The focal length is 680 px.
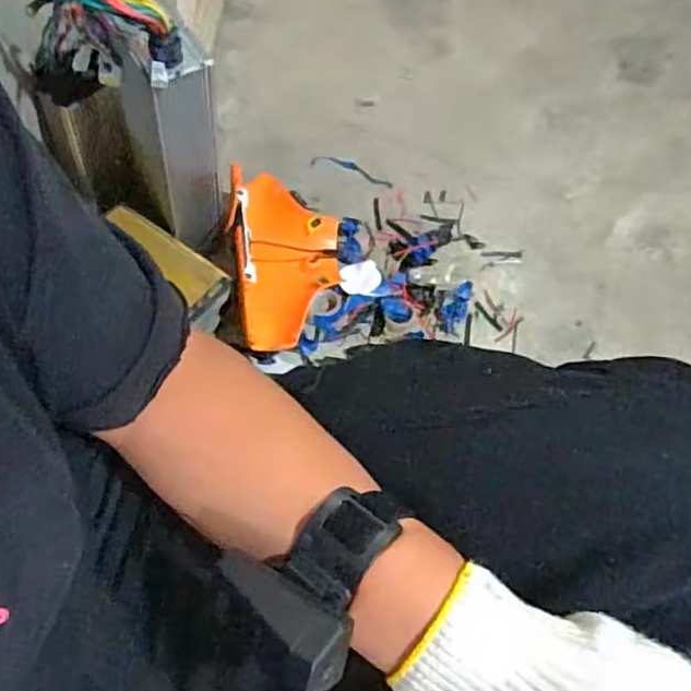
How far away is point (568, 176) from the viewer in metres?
1.24

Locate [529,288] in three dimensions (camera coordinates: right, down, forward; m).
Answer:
(0.254, -0.078, 1.008)

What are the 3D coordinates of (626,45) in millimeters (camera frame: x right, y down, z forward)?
(520, -567, 1392)

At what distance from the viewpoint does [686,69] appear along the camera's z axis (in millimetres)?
1356

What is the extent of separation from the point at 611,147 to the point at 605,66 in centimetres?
20.3

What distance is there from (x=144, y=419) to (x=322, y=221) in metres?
0.67

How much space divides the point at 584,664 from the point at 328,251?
29.59 inches

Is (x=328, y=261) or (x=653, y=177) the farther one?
(x=653, y=177)

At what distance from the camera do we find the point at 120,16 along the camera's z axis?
0.68m

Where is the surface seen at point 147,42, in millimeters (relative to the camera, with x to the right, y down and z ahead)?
(-218, -329, 727)

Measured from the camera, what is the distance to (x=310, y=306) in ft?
3.08

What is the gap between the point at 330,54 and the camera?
1594 mm

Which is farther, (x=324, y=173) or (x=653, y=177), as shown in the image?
(x=653, y=177)

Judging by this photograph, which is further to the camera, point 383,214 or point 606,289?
point 383,214

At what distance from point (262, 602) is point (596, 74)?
134.8 centimetres

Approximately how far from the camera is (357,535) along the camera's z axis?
31.9 centimetres

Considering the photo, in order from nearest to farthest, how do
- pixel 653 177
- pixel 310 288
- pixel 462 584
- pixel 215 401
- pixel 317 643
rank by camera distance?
pixel 317 643 → pixel 462 584 → pixel 215 401 → pixel 310 288 → pixel 653 177

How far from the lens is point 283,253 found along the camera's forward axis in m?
0.97

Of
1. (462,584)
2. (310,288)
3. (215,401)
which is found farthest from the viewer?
(310,288)

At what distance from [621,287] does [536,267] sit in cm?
11.4

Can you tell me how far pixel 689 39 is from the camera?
136.1cm

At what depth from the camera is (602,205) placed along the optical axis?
1174mm

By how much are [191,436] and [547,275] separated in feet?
2.53
